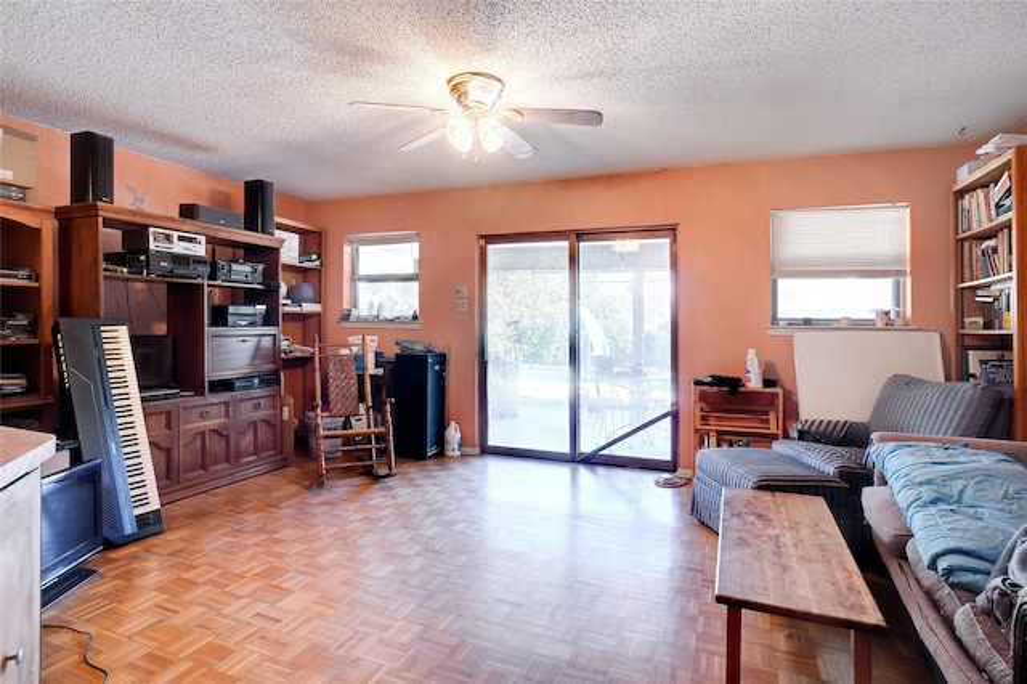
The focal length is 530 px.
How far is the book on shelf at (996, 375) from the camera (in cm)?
322.9
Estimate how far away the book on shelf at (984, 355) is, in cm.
342.0
